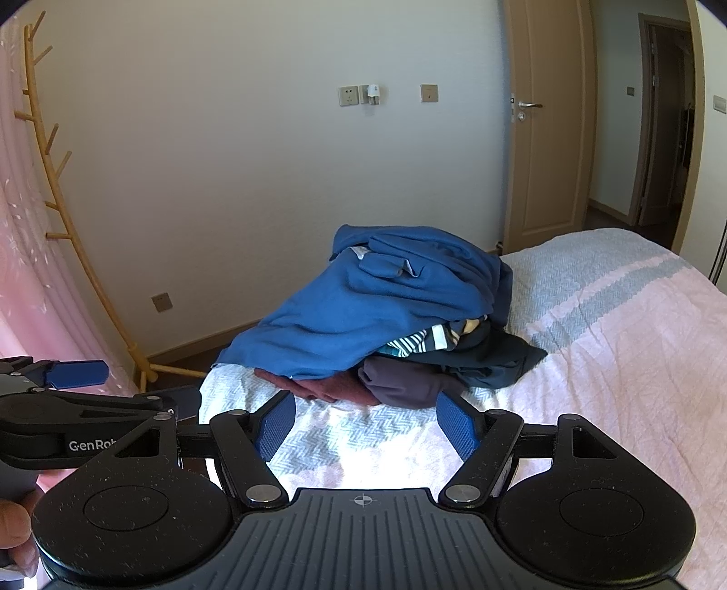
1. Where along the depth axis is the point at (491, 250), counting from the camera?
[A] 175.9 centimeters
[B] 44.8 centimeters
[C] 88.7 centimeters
A
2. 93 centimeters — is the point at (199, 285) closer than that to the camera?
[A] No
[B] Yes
A
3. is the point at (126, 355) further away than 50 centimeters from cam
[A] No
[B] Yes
B
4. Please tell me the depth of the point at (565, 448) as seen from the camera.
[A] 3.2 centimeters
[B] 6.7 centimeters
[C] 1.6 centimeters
B
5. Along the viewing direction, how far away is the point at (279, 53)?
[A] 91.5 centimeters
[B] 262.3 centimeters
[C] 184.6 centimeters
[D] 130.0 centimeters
A
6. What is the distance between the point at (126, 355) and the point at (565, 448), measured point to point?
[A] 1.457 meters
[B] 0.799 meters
A
